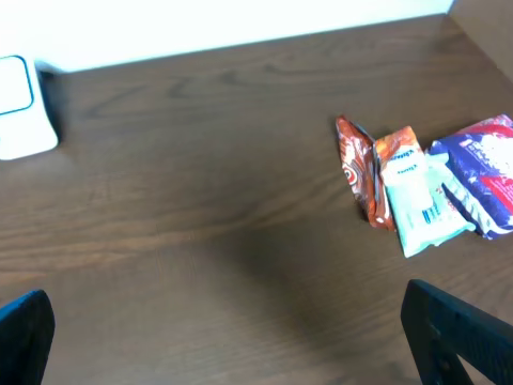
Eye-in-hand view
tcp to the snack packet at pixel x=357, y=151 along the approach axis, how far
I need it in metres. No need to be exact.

approx. 0.38 m

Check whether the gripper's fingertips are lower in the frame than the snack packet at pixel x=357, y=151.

yes

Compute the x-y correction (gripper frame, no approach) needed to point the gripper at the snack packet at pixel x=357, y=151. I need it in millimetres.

183 mm to the right, 75 mm down

